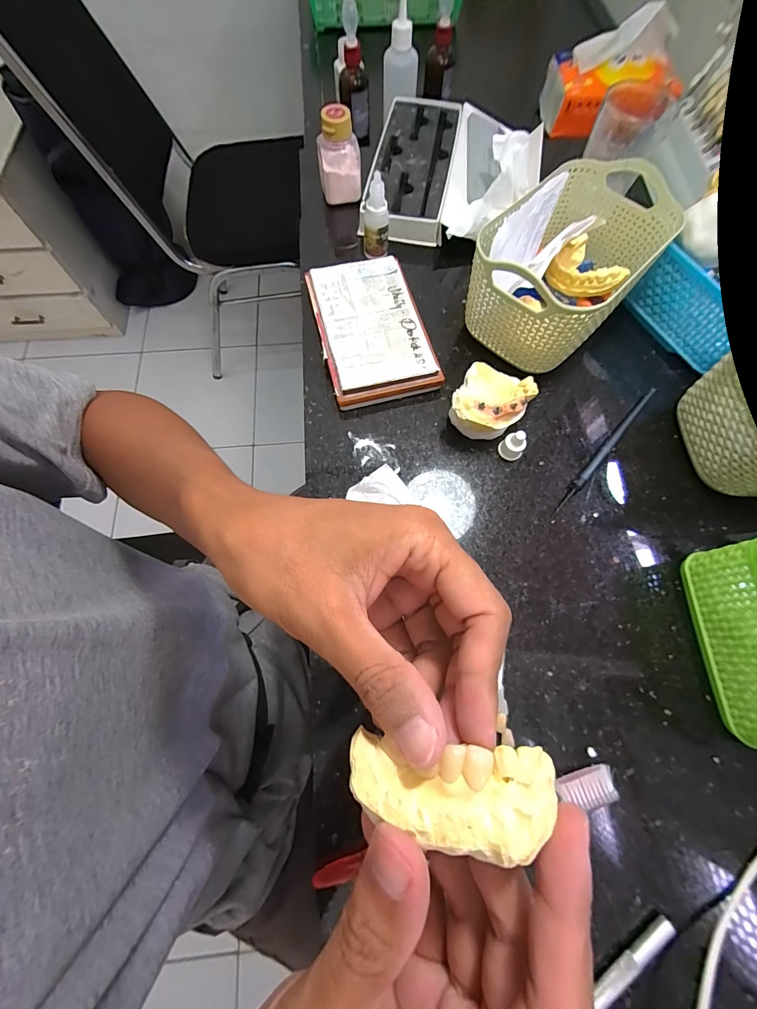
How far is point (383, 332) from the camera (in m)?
0.334
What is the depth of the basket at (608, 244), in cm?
32.5
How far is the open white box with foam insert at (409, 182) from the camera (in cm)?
42.1
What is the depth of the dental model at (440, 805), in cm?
11.5
